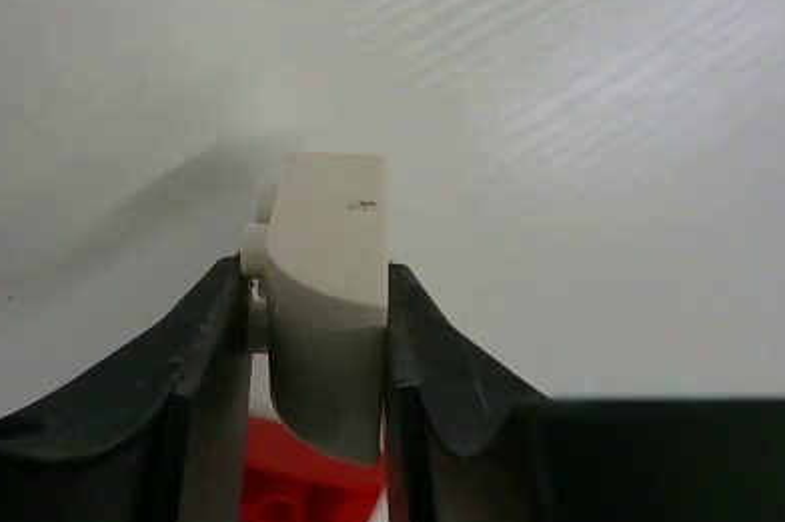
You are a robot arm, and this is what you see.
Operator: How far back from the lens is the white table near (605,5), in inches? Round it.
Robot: Estimated at 7 in.
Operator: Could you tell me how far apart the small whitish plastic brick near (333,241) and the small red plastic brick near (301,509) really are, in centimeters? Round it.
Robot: That's roughly 9 cm.
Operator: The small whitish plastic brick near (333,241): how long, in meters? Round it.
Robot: I'd put the small whitish plastic brick near (333,241) at 0.05 m.
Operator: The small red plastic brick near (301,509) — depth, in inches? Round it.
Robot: The camera is 7 in from the small red plastic brick near (301,509).
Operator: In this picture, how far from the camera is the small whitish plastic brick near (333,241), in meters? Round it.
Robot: Roughly 0.13 m from the viewpoint.
